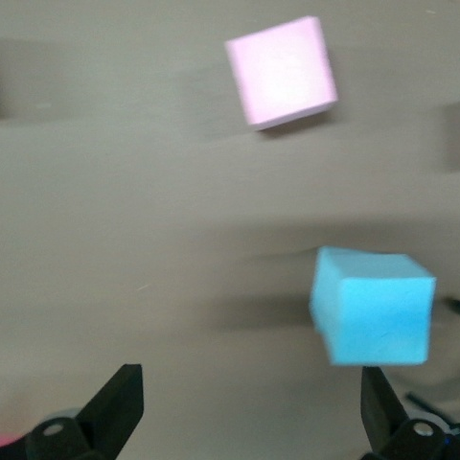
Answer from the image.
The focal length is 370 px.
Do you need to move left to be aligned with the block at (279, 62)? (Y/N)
N.
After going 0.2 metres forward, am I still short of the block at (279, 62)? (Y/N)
N.
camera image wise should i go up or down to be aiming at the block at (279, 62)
Head up to aim at the block at (279, 62).
